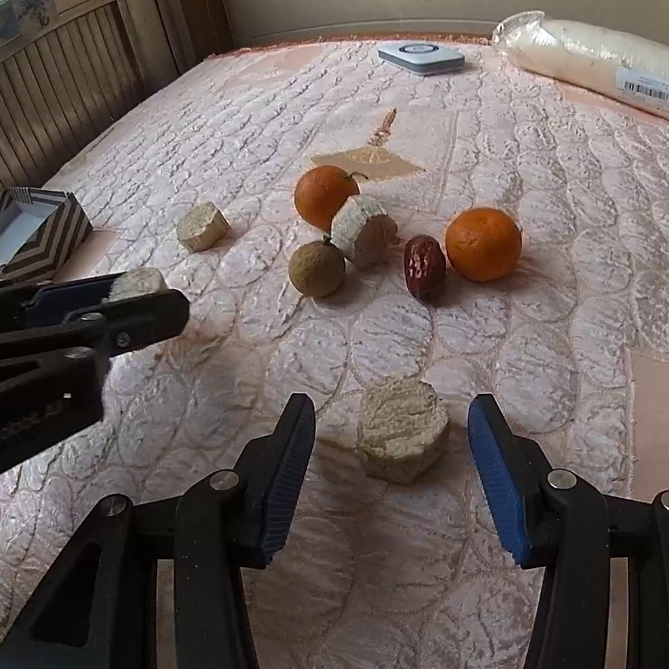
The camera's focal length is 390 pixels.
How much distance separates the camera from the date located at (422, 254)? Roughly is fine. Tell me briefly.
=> Looks like 16 cm.
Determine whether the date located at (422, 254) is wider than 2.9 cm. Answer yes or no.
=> No
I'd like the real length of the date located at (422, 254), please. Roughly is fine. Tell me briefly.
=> It measures roughly 3 cm.
